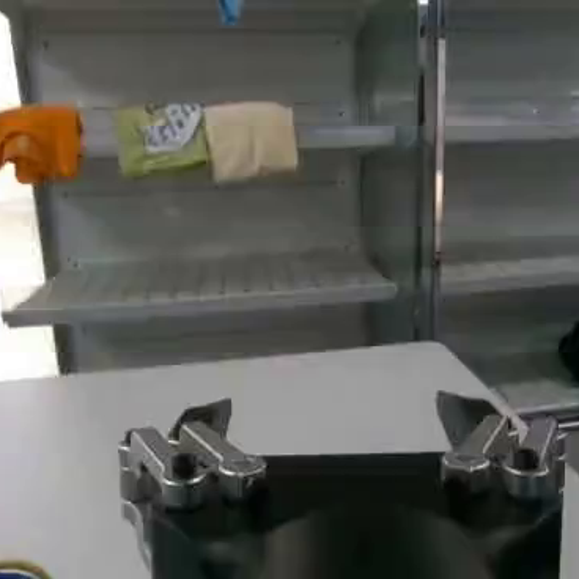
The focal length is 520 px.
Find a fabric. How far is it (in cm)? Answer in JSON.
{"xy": [30, 132], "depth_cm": 105.6}
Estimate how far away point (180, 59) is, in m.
1.435
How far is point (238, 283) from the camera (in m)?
1.307
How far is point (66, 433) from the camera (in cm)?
52.7
